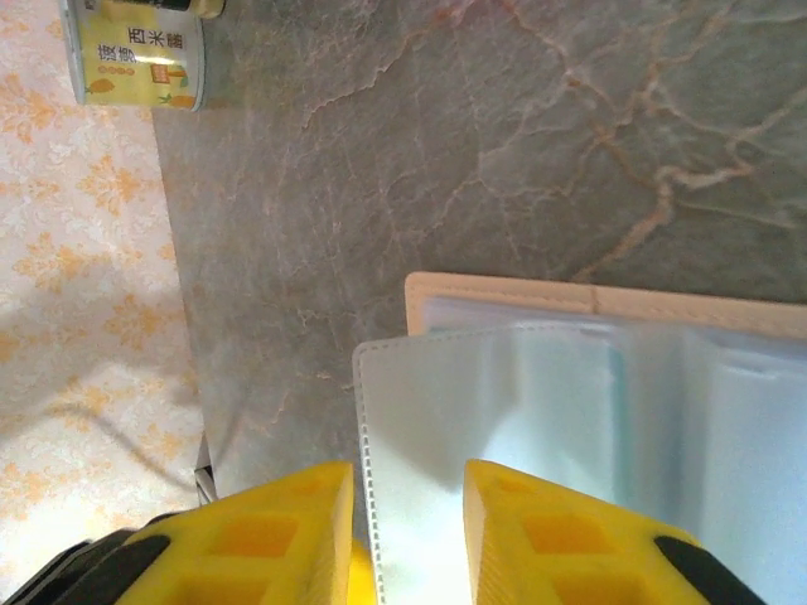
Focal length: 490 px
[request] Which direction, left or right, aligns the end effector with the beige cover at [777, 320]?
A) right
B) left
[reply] A) right
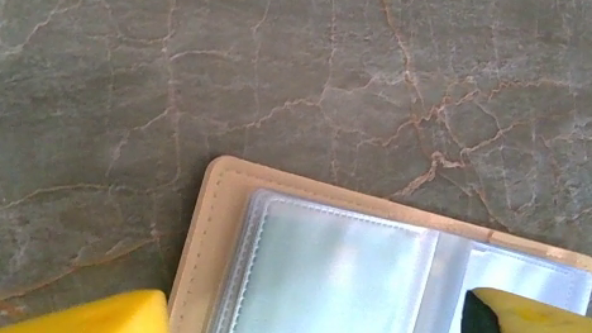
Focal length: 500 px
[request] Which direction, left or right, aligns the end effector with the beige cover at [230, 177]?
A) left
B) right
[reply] A) left
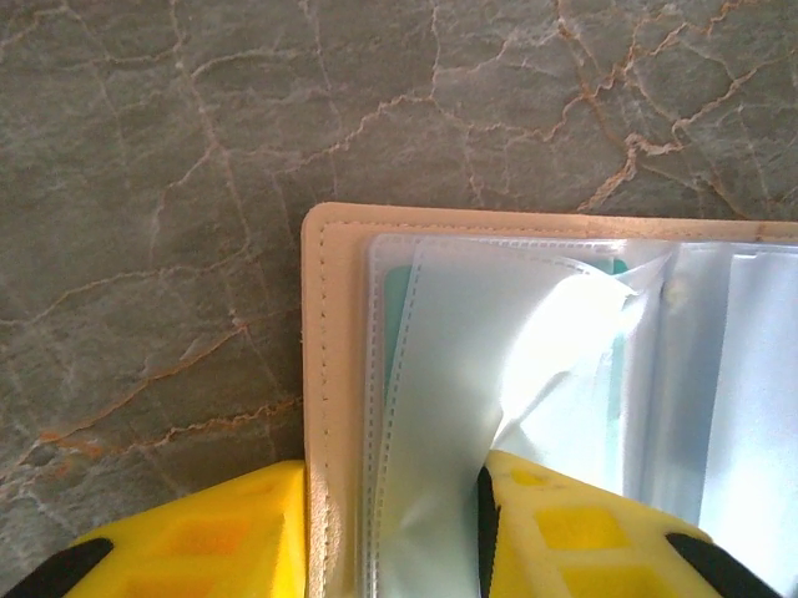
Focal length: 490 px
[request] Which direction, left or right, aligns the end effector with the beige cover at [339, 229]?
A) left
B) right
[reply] A) left
